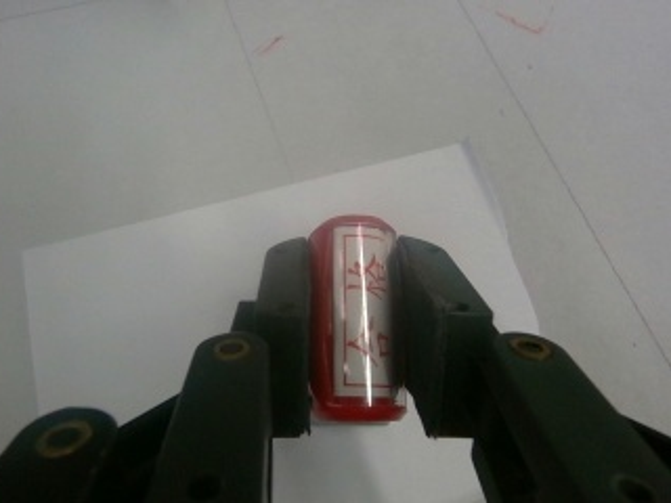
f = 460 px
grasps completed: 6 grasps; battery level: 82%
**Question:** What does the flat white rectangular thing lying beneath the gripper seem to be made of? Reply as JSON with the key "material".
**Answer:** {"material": "paper"}

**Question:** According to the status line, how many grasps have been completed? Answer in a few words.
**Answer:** 6 grasps

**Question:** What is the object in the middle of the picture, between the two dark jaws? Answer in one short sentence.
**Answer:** It is a small red cylinder with a white label that has red characters on it.

**Question:** Estimate the distance that separates the white paper sheet at 141,304 and the surface at 231,286. Give it in cm.
**Answer:** 2.7 cm

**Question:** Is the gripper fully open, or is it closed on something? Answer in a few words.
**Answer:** Closed on an object

**Question:** Tell me the distance from the viewpoint to the surface at 231,286. Give it in cm.
**Answer:** 13.9 cm

